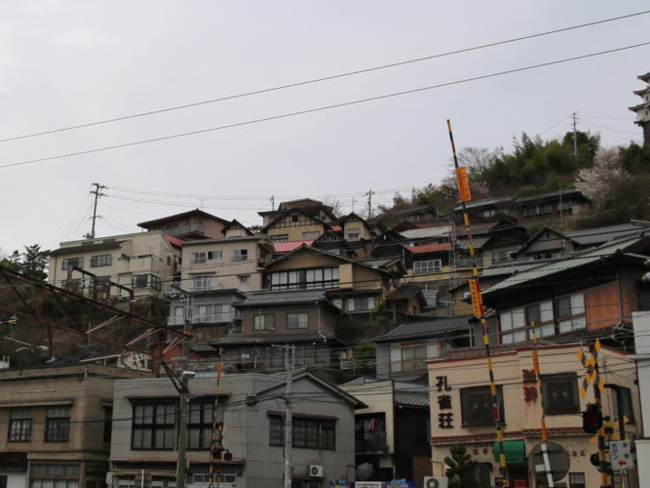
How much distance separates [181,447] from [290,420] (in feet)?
14.8

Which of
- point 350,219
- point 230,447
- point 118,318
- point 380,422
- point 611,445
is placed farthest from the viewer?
point 350,219

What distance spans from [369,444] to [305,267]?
25991mm

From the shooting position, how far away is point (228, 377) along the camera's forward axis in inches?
1371

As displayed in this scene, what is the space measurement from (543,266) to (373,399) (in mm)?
11277

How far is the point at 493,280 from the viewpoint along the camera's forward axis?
156 feet

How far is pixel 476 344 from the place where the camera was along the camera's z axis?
43.2 metres

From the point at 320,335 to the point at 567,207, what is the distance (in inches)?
1270

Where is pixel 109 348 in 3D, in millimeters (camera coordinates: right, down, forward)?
(-16354, 7966, 59708)

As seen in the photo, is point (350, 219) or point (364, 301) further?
point (350, 219)

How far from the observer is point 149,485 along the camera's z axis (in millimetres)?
36121

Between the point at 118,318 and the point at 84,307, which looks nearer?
the point at 118,318

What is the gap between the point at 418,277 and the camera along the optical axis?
67.9 metres

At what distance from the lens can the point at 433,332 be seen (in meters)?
46.6

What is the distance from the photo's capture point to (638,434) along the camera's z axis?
2850cm

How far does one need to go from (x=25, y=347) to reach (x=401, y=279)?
3086 cm

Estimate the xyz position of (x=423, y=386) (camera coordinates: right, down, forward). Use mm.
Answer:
(5713, 8209, 44546)

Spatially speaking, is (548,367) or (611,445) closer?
(611,445)

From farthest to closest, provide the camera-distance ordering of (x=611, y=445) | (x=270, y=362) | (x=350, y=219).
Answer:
1. (x=350, y=219)
2. (x=270, y=362)
3. (x=611, y=445)

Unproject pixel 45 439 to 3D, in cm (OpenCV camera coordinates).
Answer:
(-1456, 1019, 4121)

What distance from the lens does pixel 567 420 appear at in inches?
1155

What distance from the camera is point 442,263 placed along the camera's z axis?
69184 millimetres

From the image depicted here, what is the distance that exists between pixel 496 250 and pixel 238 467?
3796cm
